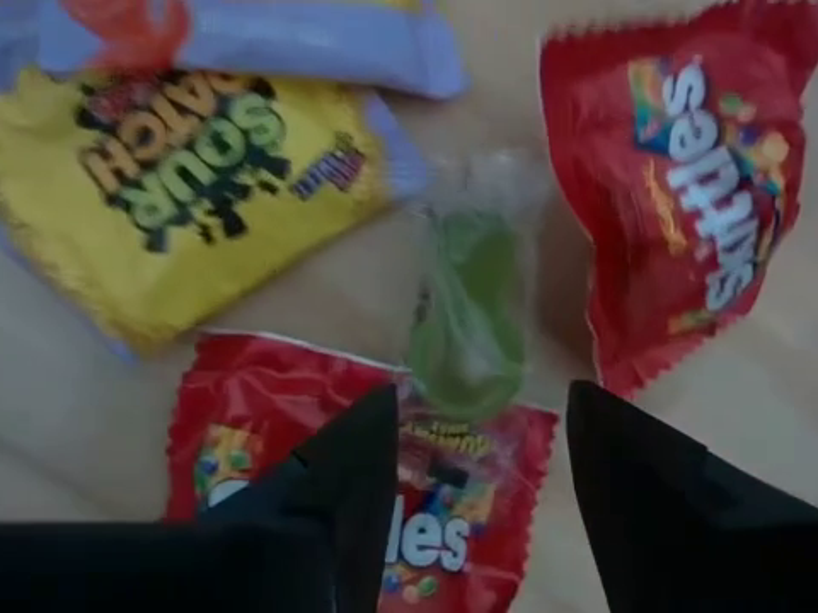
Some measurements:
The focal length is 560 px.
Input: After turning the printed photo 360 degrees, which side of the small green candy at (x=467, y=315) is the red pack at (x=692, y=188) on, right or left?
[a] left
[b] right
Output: b
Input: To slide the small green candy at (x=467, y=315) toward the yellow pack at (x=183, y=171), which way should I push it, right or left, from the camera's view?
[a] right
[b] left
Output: b
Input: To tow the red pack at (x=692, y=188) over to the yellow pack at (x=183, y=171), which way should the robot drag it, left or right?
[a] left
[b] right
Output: a
